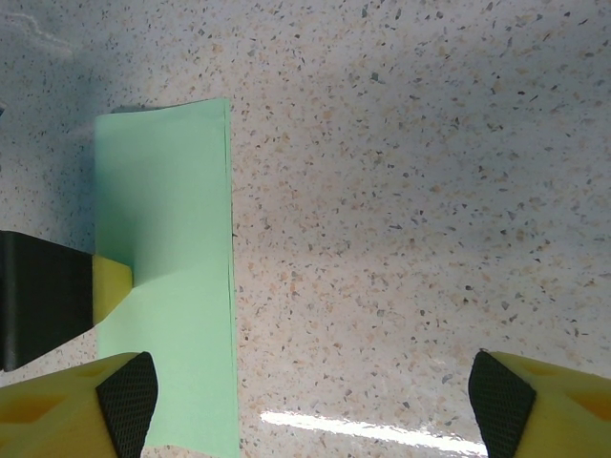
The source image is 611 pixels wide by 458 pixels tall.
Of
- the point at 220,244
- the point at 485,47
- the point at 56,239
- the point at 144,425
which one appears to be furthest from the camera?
the point at 56,239

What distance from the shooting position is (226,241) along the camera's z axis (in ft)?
0.66

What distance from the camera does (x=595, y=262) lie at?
0.13 metres

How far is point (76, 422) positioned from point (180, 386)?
6.44 inches

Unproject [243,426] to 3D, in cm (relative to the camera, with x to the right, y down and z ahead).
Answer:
(-3.3, 10.2, 19.5)

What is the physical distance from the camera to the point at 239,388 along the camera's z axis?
7.75 inches

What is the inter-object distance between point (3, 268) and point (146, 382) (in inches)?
4.46

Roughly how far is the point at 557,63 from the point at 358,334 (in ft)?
0.44

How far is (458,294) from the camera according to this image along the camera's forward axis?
0.15 m

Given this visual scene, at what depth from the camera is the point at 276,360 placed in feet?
0.61

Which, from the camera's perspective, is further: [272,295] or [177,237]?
[177,237]

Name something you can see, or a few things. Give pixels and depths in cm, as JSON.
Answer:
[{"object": "sheet", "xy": [172, 239], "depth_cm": 22.0}]

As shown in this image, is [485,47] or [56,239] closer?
[485,47]

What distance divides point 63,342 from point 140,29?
0.19 metres

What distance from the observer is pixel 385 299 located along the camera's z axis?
16.4 centimetres

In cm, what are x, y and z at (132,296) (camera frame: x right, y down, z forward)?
(-11.0, 4.0, 23.4)

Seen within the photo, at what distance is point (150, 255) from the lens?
0.746ft

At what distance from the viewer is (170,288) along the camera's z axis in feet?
0.72
